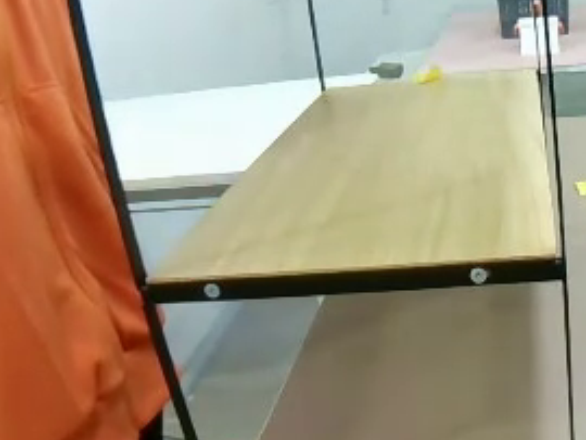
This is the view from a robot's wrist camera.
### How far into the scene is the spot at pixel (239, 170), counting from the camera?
1122 mm

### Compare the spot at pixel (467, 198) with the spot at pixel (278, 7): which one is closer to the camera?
The spot at pixel (467, 198)

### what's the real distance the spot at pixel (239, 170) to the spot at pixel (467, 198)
734 mm

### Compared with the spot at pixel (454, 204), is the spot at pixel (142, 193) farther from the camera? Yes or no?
Yes

